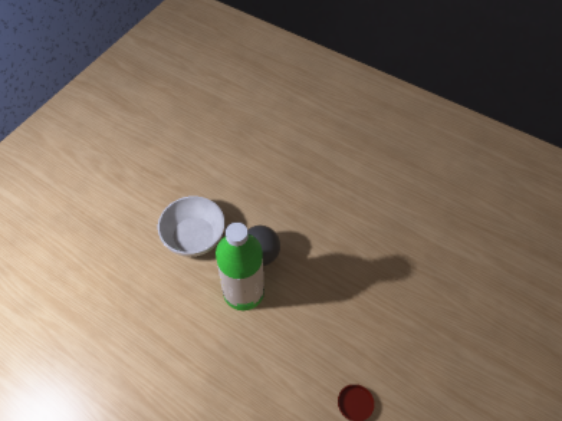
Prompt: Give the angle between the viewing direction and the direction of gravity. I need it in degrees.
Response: around 32°

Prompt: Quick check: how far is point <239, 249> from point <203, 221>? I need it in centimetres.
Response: around 22.7 cm

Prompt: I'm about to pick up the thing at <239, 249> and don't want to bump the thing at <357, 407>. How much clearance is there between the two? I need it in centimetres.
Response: around 18.1 cm

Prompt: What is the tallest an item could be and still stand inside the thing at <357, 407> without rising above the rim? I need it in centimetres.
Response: around 0.7 cm

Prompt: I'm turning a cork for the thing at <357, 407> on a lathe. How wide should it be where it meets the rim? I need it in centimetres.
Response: around 4.8 cm

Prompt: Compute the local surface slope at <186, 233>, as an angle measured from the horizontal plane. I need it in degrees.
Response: around 0°

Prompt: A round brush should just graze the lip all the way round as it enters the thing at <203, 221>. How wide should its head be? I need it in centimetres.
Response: around 10.6 cm

